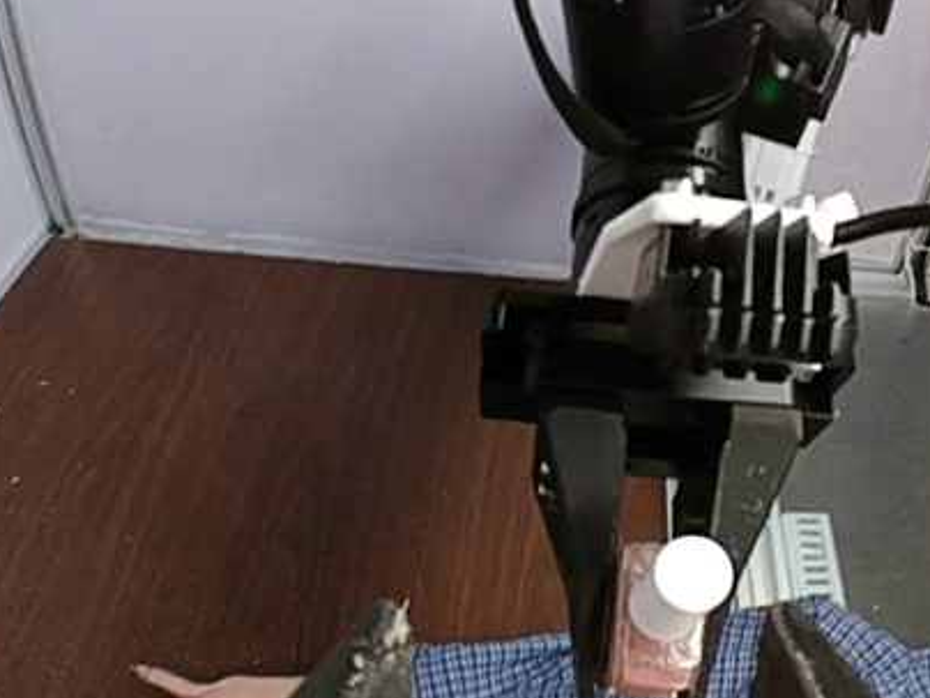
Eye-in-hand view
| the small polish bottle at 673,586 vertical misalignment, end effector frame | down by 3.2 cm |
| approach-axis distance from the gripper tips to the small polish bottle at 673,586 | 3.7 cm |
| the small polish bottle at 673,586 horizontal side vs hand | right |
